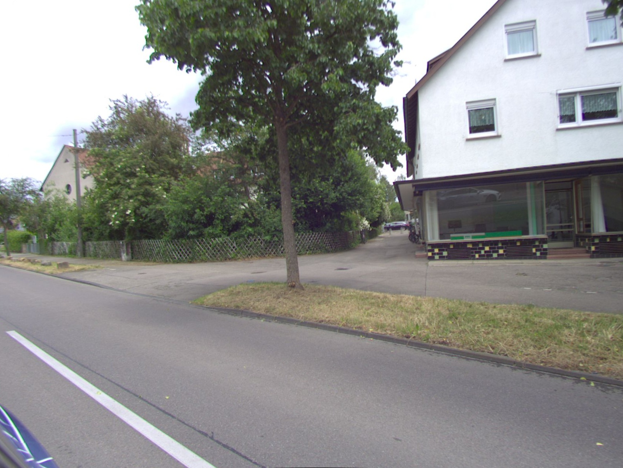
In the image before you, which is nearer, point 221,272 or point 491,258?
point 491,258

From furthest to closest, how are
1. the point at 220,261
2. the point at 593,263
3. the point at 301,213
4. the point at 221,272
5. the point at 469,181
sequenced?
the point at 301,213, the point at 220,261, the point at 221,272, the point at 469,181, the point at 593,263

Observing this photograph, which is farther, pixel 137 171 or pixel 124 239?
pixel 124 239

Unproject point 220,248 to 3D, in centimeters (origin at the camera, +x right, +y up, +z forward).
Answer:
(-457, -69, 1980)

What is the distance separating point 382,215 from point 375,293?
1183 inches

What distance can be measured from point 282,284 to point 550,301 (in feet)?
19.9

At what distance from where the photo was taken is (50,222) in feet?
119

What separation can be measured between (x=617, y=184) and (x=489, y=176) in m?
9.01

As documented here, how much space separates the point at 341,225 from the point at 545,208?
12452mm

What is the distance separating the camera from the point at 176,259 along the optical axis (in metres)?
20.1

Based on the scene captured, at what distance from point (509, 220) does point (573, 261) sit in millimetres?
7193

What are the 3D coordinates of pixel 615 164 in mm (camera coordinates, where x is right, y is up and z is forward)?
(9506, 2099, 11908)

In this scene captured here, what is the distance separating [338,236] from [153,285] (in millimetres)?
12689

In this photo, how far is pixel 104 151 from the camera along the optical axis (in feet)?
72.4

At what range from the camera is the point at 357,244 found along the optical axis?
29.2m

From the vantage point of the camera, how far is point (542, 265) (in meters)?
11.5

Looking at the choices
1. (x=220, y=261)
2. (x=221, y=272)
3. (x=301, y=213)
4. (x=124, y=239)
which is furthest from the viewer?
(x=124, y=239)

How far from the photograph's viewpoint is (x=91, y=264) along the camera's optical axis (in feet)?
77.6

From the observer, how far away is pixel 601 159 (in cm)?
1346

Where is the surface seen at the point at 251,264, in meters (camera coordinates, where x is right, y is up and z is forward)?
(-2.74, -1.36, 17.92)

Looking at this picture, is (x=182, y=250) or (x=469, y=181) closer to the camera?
(x=469, y=181)

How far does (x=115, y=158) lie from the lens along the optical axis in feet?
71.4

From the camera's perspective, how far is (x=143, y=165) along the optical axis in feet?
69.3
